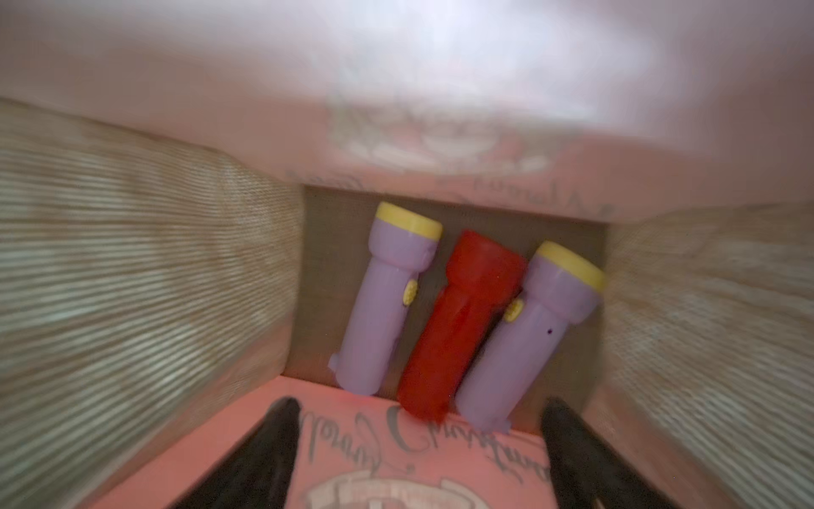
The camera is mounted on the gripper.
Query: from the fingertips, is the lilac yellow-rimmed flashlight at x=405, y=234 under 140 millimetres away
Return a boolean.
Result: true
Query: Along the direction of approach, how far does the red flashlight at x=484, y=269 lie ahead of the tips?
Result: about 87 millimetres
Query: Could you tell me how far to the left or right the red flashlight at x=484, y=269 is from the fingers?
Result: 42 millimetres right
